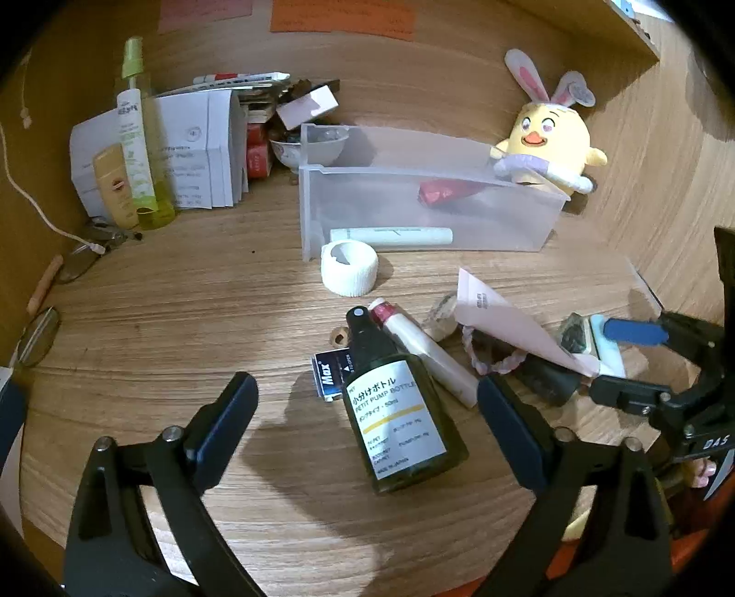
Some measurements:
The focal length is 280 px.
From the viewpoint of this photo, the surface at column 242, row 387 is 95 mm away.
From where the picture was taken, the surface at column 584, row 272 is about 259 mm away.
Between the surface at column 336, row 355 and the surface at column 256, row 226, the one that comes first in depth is the surface at column 336, row 355.
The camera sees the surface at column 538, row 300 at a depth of 213 mm.
